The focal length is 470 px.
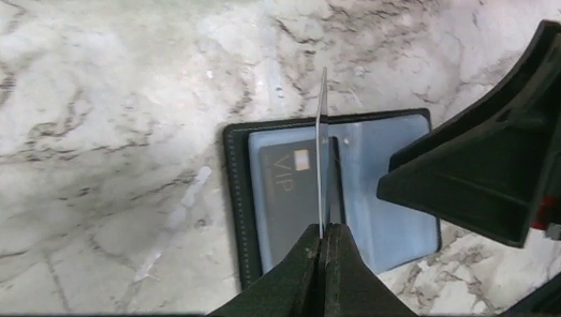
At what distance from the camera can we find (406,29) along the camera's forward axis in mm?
313

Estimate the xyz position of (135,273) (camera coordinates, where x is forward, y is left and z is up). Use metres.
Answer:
(0.222, 0.065, -0.053)

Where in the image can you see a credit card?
(323, 144)

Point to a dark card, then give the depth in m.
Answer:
[288, 194], 0.253 m

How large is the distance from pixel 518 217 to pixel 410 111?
11.7cm

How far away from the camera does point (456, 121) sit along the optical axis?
0.254 metres

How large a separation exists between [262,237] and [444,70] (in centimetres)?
19.1

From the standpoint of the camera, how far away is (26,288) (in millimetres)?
200

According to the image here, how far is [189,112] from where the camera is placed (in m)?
0.235

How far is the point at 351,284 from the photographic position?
9.0 centimetres

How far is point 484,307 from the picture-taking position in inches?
14.19

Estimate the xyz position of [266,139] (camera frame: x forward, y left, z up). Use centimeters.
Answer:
(24.7, 0.6, 1.0)

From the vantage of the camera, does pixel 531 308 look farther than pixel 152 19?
Yes

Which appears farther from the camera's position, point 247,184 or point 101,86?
point 247,184

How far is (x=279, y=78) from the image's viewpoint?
10.29 inches

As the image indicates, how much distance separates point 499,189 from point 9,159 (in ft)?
0.701

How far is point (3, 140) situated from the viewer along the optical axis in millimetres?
198

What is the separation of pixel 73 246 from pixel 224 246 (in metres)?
0.069

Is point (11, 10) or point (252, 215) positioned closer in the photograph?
point (11, 10)
